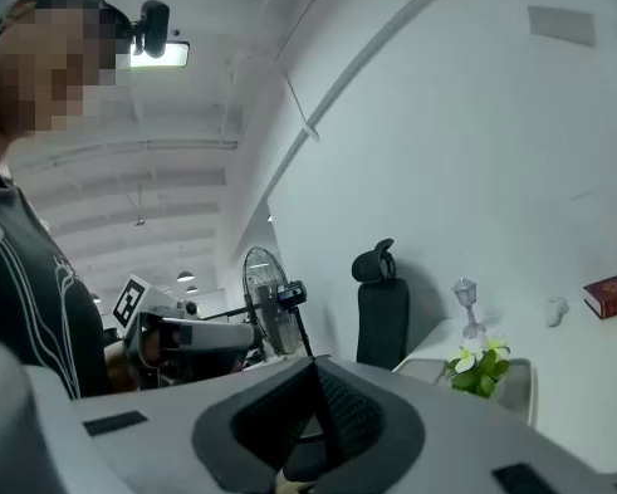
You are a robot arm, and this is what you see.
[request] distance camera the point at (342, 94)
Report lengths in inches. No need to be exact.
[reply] Its depth is about 38 inches.
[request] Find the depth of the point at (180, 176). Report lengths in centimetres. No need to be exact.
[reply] Roughly 293 centimetres.
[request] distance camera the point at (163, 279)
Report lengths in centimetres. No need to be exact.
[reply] 466 centimetres.
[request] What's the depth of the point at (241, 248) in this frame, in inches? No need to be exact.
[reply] It's 132 inches away.
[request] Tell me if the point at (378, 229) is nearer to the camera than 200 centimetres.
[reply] yes
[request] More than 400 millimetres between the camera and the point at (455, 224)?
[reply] yes
